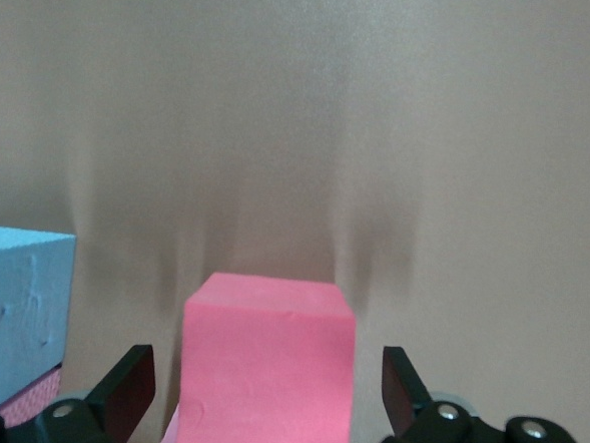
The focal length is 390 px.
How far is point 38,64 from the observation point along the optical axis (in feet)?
0.594

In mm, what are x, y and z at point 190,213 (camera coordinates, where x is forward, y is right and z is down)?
(186, -50, -4)

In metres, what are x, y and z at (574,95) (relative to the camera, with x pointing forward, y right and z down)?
(0.189, 0.137, -0.062)

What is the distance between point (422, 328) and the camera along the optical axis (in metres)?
0.191

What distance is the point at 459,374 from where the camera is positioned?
19.3cm

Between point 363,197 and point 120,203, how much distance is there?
11.6 centimetres

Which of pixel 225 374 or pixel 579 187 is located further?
pixel 579 187

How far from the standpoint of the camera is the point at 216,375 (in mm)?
123

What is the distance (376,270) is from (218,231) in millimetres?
79

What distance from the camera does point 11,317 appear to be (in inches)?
5.82

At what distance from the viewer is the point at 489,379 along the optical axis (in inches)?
7.61

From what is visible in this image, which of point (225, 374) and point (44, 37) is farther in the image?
point (44, 37)

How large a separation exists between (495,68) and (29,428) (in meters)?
0.229

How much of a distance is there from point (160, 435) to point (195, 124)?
153mm

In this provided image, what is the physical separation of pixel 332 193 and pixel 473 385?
119 millimetres

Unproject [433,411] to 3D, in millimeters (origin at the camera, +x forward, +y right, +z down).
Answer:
(106, 38, 52)

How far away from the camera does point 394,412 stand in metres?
0.134

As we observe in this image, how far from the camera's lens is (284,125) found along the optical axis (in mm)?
186

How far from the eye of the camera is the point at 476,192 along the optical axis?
7.47 inches

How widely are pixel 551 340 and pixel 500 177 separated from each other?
0.281ft
